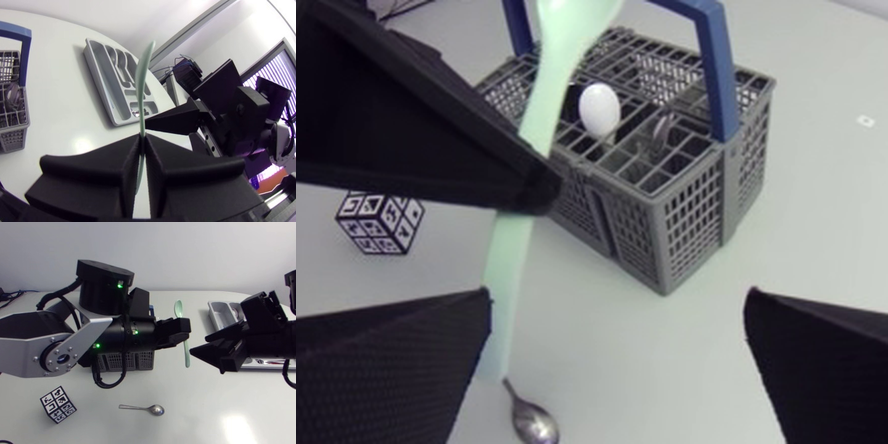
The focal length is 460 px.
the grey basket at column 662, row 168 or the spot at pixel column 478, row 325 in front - The spot at pixel column 478, row 325
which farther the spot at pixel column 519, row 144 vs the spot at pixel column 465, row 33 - The spot at pixel column 465, row 33
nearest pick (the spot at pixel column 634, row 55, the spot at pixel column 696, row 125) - The spot at pixel column 696, row 125
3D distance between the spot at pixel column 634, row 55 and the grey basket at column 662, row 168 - 14 cm
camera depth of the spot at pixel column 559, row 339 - 35 cm
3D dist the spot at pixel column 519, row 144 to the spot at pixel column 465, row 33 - 76 cm
